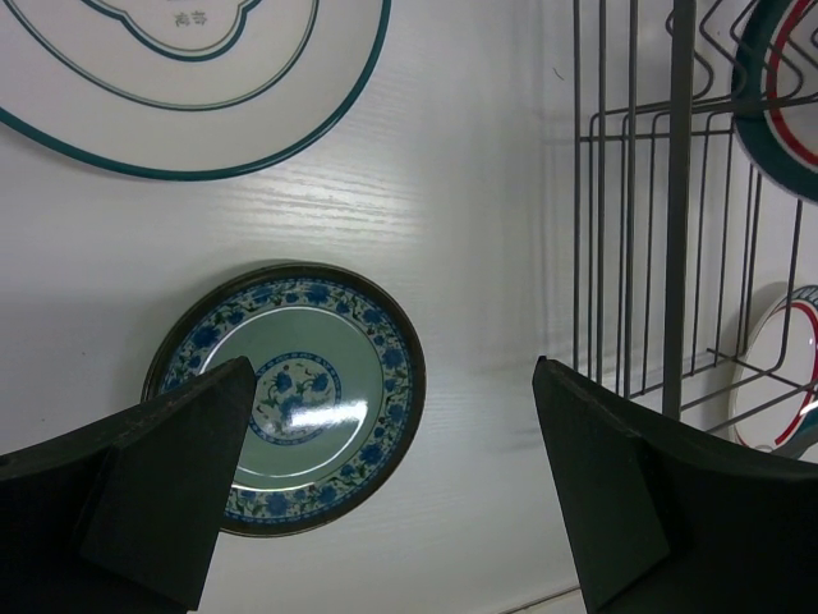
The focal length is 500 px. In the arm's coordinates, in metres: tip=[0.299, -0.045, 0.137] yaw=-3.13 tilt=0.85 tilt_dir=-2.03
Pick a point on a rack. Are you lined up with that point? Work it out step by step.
Rack: pixel (674, 207)
Where the gripper would land, going straight down: (287, 313)
Offset right in the image ≈ 0.165 m
Offset up in the image ≈ 0.053 m
Image right, in the arm's axes = (cos(yaw), sin(yaw)) = (cos(-3.13), sin(-3.13)) = (-1.000, -0.012)
Image up, in the arm's axes = (-sin(yaw), cos(yaw)) = (0.012, -1.000)
Move = offset right × image right + offset up × image up = 0.165 × (-1.000, -0.012) + 0.053 × (0.012, -1.000) = (-0.164, -0.055) m
New position = tip + move = (0.299, -0.045) + (-0.164, -0.055) = (0.135, -0.100) m
Length of the move = √((-0.164)² + (-0.055)²) = 0.173 m
Lined up (within 0.02 m)? 0.173 ≥ 0.02, so no
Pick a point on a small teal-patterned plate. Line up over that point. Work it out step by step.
Small teal-patterned plate: pixel (330, 346)
Where the gripper would land, going straight down: (287, 313)
Offset right in the image ≈ 0.024 m
Offset up in the image ≈ -0.020 m
Image right, in the arm's axes = (cos(yaw), sin(yaw)) = (cos(-3.13), sin(-3.13)) = (-1.000, -0.012)
Image up, in the arm's axes = (-sin(yaw), cos(yaw)) = (0.012, -1.000)
Move = offset right × image right + offset up × image up = 0.024 × (-1.000, -0.012) + (-0.020) × (0.012, -1.000) = (-0.024, 0.020) m
New position = tip + move = (0.299, -0.045) + (-0.024, 0.020) = (0.275, -0.025) m
Length of the move = √((-0.024)² + 0.020²) = 0.031 m
Already lined up (within 0.02 m)? 0.031 ≥ 0.02, so no
